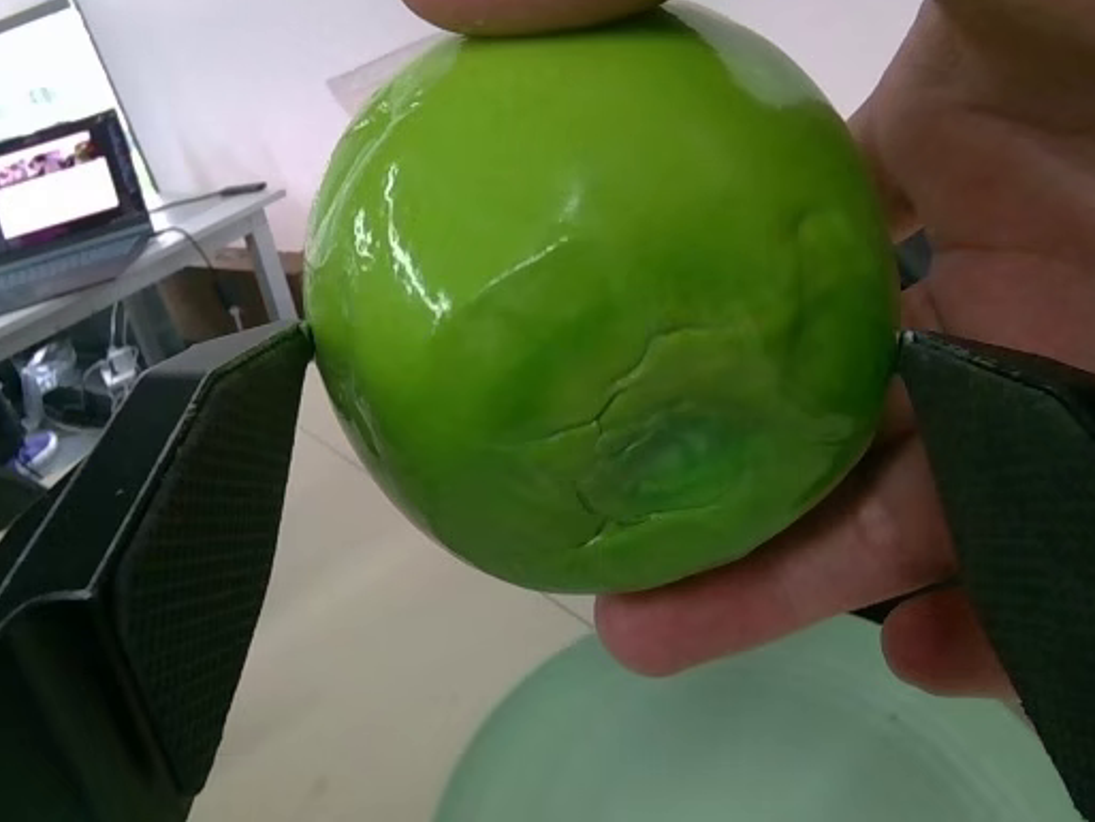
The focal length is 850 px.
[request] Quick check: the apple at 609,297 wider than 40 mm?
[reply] Yes
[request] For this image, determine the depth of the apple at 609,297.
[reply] 8.1 cm.
